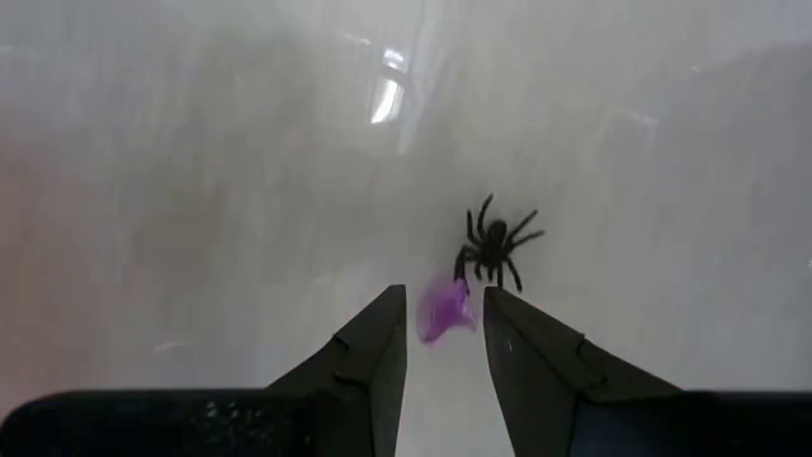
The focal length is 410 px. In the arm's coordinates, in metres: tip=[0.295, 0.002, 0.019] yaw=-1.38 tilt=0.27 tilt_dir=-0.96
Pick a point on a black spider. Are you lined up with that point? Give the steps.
Black spider: pixel (495, 245)
Where the gripper would land: (420, 272)
Error right in the image ≈ 0.026 m
Error up in the image ≈ 0.007 m
Image right, in the arm's axes = (cos(yaw), sin(yaw)) = (cos(-1.38), sin(-1.38)) = (0.190, -0.982)
Image up, in the arm's axes = (-sin(yaw), cos(yaw)) = (0.982, 0.190)
Move = error right · image right + error up · image up = 0.026 · (0.190, -0.982) + 0.007 · (0.982, 0.190) = (0.012, -0.024) m
Goal = tip + move = (0.295, 0.002) + (0.012, -0.024) = (0.307, -0.022) m
Length of the move = √(0.012² + (-0.024)²) = 0.027 m
Lined up (within 0.02 m)? 0.027 ≥ 0.02, so no
